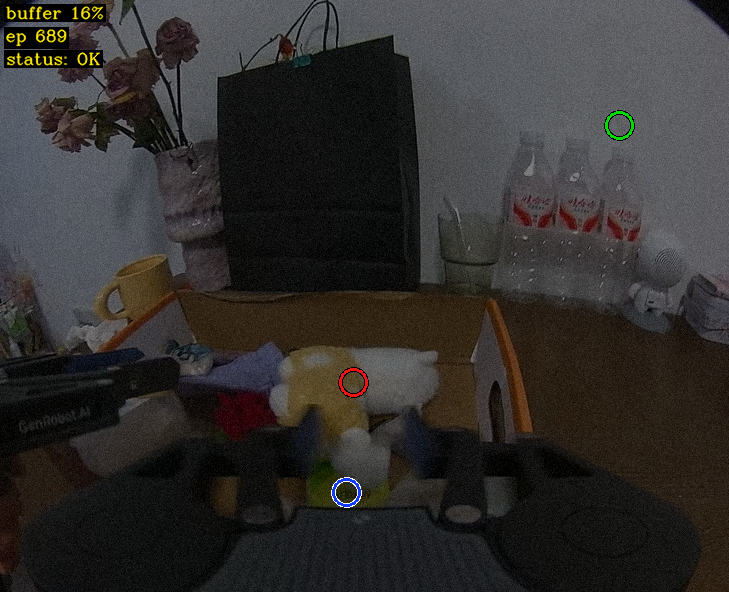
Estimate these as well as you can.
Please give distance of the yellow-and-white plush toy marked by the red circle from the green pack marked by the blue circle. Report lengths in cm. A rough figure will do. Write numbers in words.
seven centimetres
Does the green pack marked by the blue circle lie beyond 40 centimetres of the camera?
no
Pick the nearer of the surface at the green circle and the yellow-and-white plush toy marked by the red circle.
the yellow-and-white plush toy marked by the red circle
